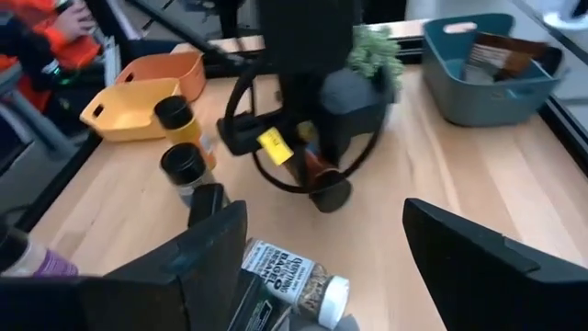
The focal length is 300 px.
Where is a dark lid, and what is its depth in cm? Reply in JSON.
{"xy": [16, 244], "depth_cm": 27.2}
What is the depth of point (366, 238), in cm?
33.4
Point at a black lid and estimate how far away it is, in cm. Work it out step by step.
Position in the image: (175, 114)
Opposite edges: (159, 119), (188, 104)
Size in pixels = sqrt((188 - 159)**2 + (119 - 104)**2) = 33 px
True size ~ 3.8 cm
Depth = focal length * true size / size in pixels = 300 * 3.8 / 33 = 34.5 cm
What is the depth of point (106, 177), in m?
0.475
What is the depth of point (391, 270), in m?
0.304
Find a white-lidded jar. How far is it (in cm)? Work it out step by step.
Position in the image: (300, 283)
Opposite edges: (284, 300), (305, 258)
Size in pixels = sqrt((305 - 284)**2 + (300 - 258)**2) = 47 px
True size ~ 4.1 cm
Depth = focal length * true size / size in pixels = 300 * 4.1 / 47 = 26.2 cm
